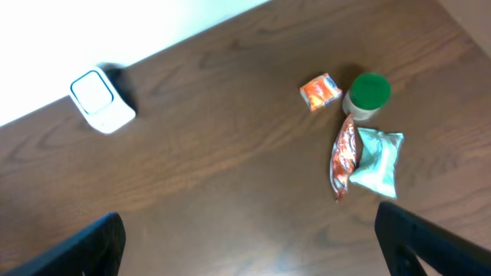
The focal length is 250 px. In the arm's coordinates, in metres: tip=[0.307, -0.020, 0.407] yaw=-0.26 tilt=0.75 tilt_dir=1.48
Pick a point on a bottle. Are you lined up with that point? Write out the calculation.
Bottle: pixel (367, 96)
Going straight down, the gripper lands at: (275, 218)
Offset right in the image ≈ 0.172 m
Offset up in the image ≈ 0.211 m
Image right, in the arm's axes = (cos(yaw), sin(yaw)) = (cos(-0.26), sin(-0.26)) = (0.966, -0.257)
Image up, in the arm's axes = (-sin(yaw), cos(yaw)) = (0.257, 0.966)
Move = offset right * image right + offset up * image up = 0.172 * (0.966, -0.257) + 0.211 * (0.257, 0.966) = (0.220, 0.160) m
Goal = tip + move = (0.307, -0.020) + (0.220, 0.160) = (0.527, 0.140) m
Distance to move = sqrt(0.220^2 + 0.160^2) = 0.272 m
Lined up (within 0.02 m)? 0.272 >= 0.02, so no
